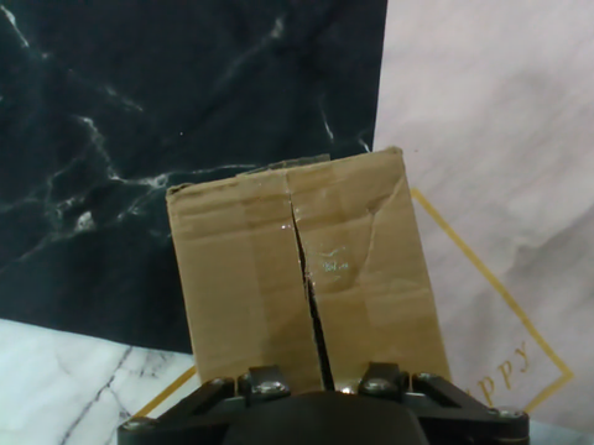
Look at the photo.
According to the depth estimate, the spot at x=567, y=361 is 15.0 inches from the camera.
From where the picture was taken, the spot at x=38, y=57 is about 16.0 inches away.
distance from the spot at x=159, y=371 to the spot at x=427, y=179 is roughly 9.0 inches
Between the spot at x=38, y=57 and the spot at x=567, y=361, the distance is 16.8 inches.
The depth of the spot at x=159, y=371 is 15.5 inches.
